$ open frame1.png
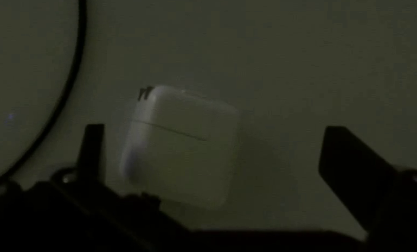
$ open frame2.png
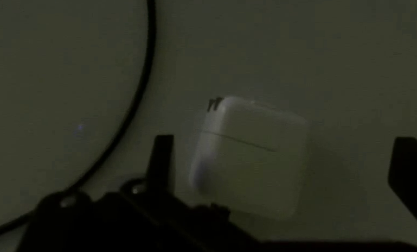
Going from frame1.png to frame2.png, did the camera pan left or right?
Left
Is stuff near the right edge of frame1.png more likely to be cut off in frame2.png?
Yes
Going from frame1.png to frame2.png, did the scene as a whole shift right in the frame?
Yes
